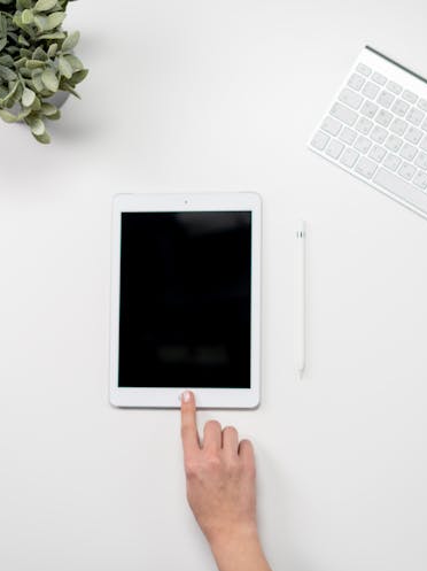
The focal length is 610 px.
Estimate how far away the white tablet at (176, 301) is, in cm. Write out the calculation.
Edge pixels: (176, 194), (176, 408)
Actual span across the line of sight ≈ 29.2 cm
Span in the image = 408 − 194 = 214 px
Depth = focal length × actual span / span in the image = 610 × 29.2 / 214 = 83.2 cm
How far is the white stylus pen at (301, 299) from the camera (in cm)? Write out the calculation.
Edge pixels: (301, 222), (302, 375)
Actual span across the line of sight ≈ 20.7 cm
Span in the image = √((302 − 301)² + (375 − 222)²) = 153 px
Depth = focal length × actual span / span in the image = 610 × 20.7 / 153 = 82.5 cm
